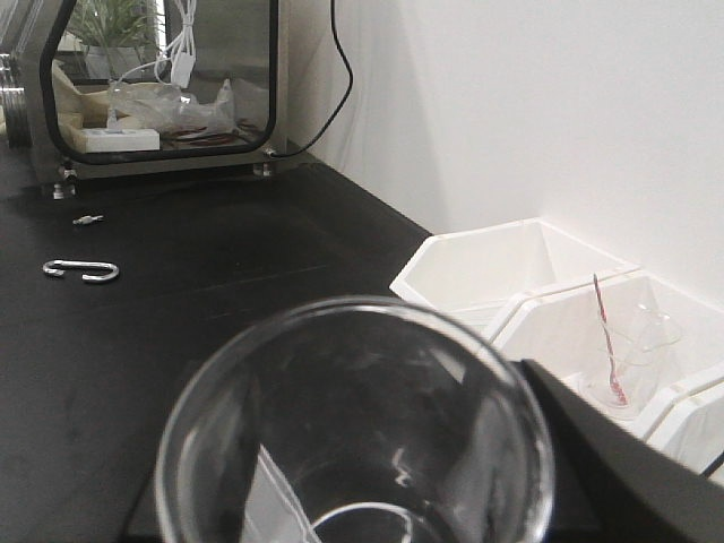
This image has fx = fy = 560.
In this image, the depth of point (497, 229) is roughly 0.719 m.
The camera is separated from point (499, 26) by 0.771 m.
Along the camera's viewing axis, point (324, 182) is 1.171 m out.
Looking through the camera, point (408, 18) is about 0.934 m away.
